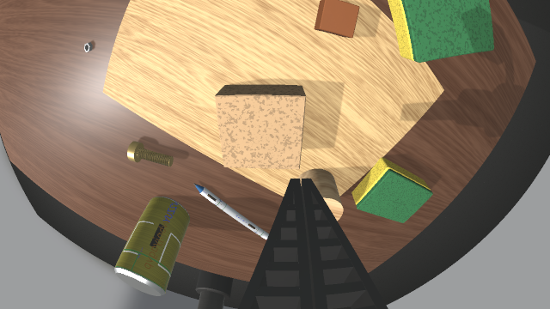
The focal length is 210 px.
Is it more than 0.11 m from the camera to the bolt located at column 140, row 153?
Yes.
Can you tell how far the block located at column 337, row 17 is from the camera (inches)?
4.5 in.
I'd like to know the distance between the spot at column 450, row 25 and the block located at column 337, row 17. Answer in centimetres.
10.0 cm.
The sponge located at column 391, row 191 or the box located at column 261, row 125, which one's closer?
The box.
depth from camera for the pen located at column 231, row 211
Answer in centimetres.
24.8 cm.
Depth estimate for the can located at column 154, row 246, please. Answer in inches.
7.4 in.
